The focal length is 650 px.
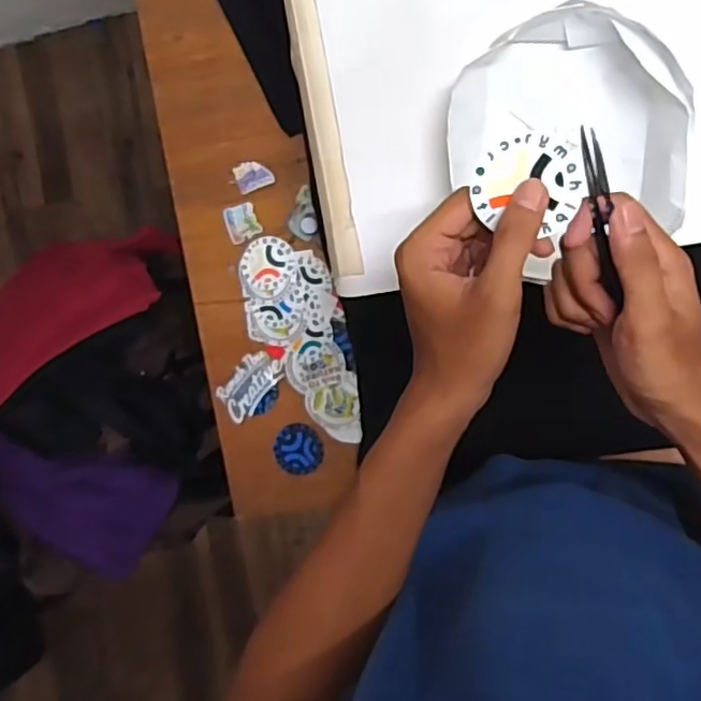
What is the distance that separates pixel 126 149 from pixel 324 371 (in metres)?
1.217

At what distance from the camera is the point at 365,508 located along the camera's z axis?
1.271ft

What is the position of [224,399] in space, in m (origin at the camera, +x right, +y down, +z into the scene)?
(-0.136, 0.052, 0.749)

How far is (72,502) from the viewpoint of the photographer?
86.5 centimetres

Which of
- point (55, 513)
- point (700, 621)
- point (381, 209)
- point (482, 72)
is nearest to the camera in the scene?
point (700, 621)

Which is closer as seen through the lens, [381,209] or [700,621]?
[700,621]

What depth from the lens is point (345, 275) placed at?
21.36 inches

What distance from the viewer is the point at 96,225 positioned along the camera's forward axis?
164.7 centimetres

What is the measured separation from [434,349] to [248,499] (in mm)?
459

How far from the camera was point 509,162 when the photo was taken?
33.4 centimetres

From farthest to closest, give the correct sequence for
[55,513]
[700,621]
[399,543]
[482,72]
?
[55,513], [482,72], [399,543], [700,621]

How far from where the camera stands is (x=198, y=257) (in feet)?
2.427

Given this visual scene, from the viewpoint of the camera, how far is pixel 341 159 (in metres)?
0.526

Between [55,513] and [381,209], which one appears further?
[55,513]

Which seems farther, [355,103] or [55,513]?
[55,513]

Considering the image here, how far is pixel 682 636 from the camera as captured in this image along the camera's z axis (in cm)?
32.2

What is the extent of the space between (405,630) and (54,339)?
0.703 metres

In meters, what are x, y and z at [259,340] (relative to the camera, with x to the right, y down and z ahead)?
(-0.097, -0.013, 0.737)

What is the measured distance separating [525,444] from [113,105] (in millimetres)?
1484

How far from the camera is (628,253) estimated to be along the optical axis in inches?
12.82

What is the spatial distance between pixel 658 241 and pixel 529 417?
0.309 metres

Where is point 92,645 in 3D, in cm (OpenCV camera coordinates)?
(-67.5, 78.0, 186.7)

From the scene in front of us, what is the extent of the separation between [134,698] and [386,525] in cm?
184.2
